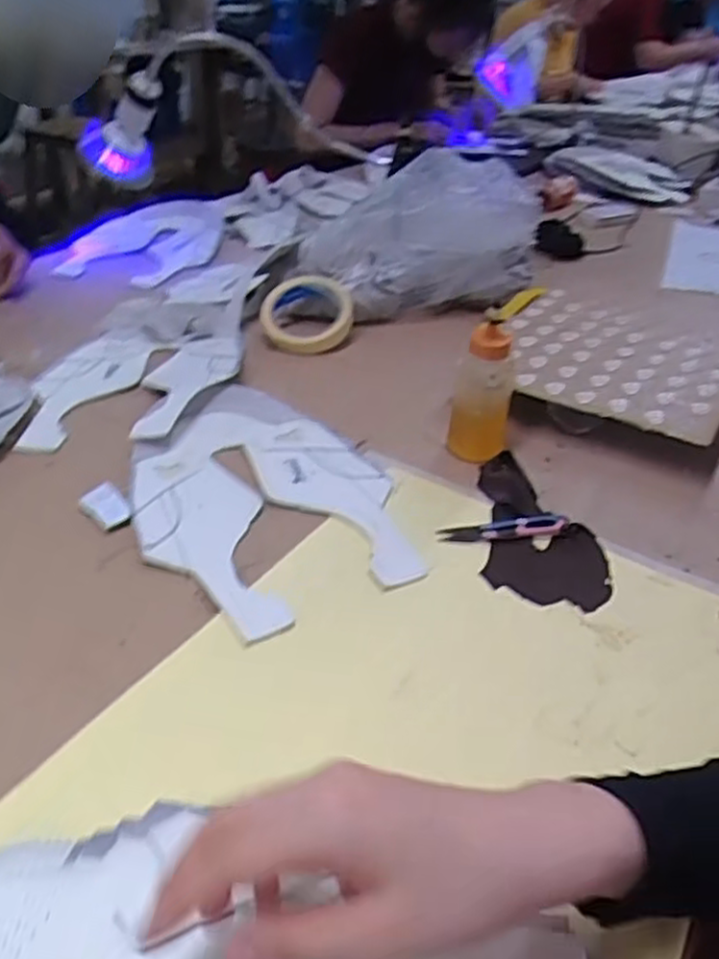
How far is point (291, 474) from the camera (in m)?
0.604
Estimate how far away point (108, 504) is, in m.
0.571
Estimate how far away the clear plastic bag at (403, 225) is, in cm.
91.1
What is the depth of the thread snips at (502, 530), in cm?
58.5
